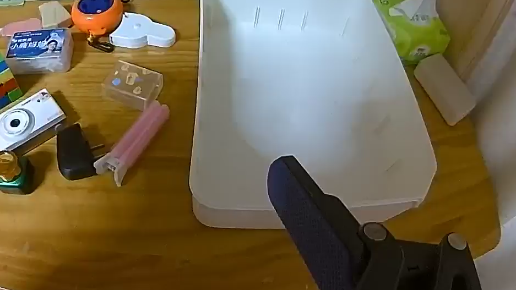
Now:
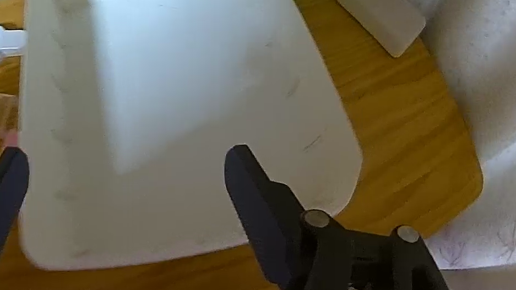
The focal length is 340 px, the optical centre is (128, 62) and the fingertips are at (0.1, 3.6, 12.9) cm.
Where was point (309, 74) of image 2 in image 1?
[403, 120]
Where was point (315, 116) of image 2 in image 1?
[395, 152]
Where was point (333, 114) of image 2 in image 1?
[418, 153]
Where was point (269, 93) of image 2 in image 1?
[359, 128]
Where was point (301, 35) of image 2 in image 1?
[403, 90]
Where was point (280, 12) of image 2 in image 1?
[381, 71]
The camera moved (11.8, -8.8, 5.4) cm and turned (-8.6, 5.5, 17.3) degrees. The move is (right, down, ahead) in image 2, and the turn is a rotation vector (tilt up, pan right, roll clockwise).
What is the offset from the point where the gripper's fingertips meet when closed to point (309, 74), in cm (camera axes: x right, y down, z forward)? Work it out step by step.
Match in image 1: (403, 120)
Lens distortion: too large to triangulate
Depth ≈ 25.5 cm
Right of the camera ≈ 15.1 cm
Down from the camera ≈ 1.1 cm
Offset = (right, down, depth) - fingertips = (15.1, 1.1, 25.5) - (0.1, 3.6, 12.9) = (15.0, -2.5, 12.6) cm
Between the fingers? no
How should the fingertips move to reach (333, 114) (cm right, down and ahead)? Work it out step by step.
Match in image 1: (418, 153)
Lens distortion: too large to triangulate
Depth ≈ 22.2 cm
Right of the camera ≈ 15.5 cm
Down from the camera ≈ 3.9 cm
Offset = (right, down, depth) - fingertips = (15.5, 3.9, 22.2) - (0.1, 3.6, 12.9) = (15.4, 0.3, 9.3) cm
Between the fingers? no
